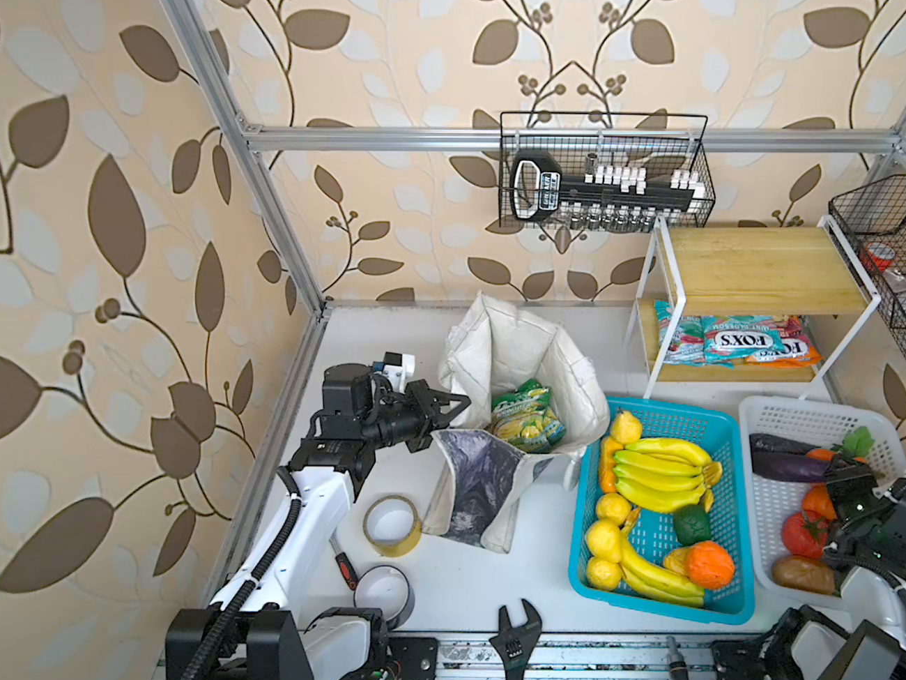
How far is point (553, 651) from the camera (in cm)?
77.2
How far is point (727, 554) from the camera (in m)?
0.763
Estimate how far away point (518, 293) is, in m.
1.248
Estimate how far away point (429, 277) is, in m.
1.206
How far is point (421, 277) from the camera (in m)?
1.206
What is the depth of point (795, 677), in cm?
69.3
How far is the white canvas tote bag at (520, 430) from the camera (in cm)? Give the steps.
Opposite edges: (508, 547), (531, 313)
True size: about 40.2 cm
Size in the image = sqrt((531 - 508)^2 + (547 - 313)^2) = 235 px
Focal length: about 510 px
Distance = focal length * true size / size in the image = 510 * 40.2 / 235 = 87.2 cm
